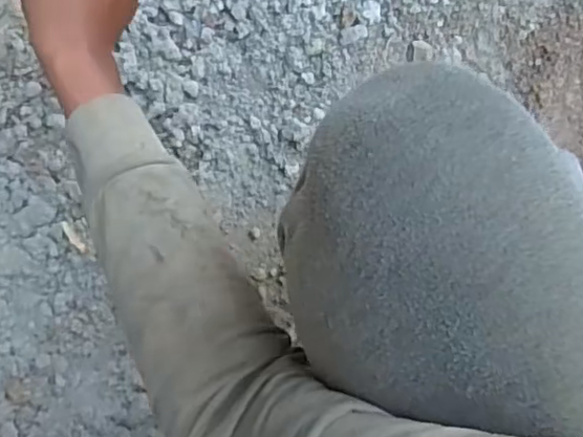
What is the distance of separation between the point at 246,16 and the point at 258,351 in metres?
0.37

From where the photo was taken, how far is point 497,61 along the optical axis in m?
0.62

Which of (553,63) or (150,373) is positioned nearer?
(150,373)

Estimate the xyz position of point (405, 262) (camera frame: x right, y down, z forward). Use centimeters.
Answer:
(4.6, 1.7, 25.6)

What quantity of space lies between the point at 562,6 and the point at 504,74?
0.292 ft

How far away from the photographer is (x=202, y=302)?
37.8cm

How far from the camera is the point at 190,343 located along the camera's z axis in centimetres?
37.3

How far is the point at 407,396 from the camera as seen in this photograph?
29.0 cm

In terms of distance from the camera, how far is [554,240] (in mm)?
254

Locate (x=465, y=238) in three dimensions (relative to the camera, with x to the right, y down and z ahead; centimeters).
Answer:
(6.9, 0.7, 24.9)

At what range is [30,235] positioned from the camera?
0.62m

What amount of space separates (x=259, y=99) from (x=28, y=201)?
262 millimetres

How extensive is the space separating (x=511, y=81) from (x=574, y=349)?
16.77 inches

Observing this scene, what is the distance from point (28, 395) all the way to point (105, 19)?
16.48 inches

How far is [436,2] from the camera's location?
1.988ft

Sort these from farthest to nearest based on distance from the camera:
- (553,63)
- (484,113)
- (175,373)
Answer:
1. (553,63)
2. (175,373)
3. (484,113)

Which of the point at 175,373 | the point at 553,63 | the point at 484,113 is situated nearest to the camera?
the point at 484,113

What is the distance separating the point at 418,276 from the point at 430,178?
0.133 feet

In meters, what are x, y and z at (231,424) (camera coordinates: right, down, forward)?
(-0.033, 0.111, 0.349)

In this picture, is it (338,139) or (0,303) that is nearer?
(338,139)

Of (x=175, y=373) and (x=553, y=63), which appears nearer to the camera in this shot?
(x=175, y=373)

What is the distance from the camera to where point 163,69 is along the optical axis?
61.2cm

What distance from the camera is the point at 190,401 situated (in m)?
0.37
